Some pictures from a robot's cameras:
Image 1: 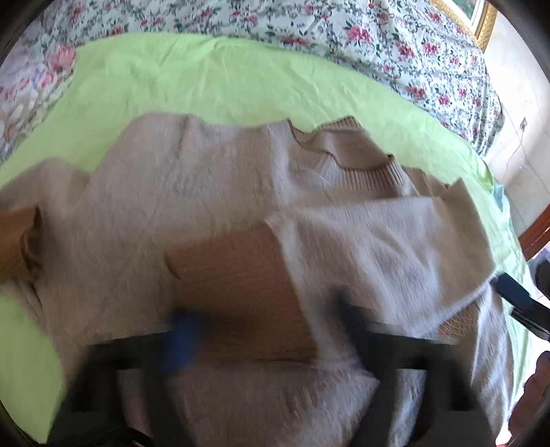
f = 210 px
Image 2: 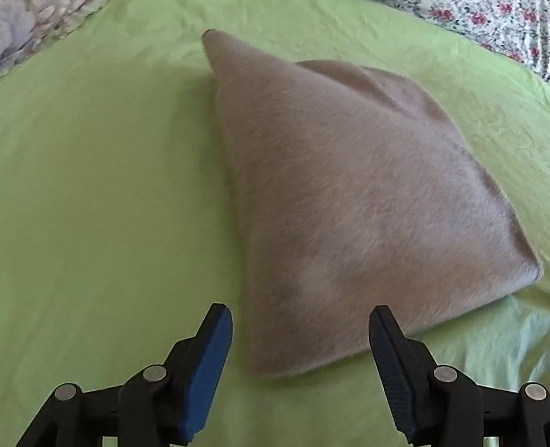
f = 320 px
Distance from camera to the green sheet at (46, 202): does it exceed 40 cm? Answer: No.
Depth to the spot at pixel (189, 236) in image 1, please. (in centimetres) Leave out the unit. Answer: 12.7
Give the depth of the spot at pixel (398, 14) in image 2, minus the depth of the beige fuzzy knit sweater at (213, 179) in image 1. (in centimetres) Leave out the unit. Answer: 36.2
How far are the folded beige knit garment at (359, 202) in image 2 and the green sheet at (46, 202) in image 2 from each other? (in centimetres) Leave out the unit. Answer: 21.0
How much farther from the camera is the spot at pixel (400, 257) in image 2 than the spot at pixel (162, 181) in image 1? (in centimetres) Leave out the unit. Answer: 3.3
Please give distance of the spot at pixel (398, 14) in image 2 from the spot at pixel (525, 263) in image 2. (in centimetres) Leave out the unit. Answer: 55.5
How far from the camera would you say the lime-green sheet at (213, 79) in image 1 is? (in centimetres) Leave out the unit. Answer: 23.4
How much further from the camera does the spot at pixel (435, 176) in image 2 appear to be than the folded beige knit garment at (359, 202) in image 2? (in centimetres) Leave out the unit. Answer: 3.1
